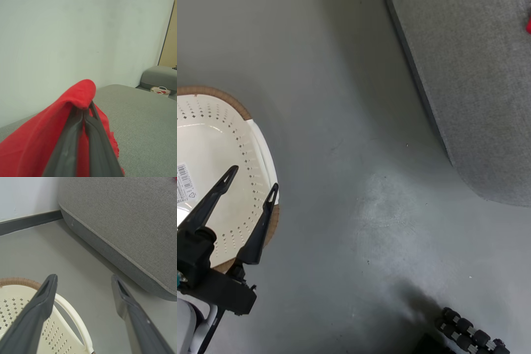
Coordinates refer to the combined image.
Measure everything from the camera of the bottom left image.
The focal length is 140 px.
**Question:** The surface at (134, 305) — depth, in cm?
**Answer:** Estimated at 9 cm.

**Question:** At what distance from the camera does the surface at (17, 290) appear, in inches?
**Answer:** Close to 9 in.

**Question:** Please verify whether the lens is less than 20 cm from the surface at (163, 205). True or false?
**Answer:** false

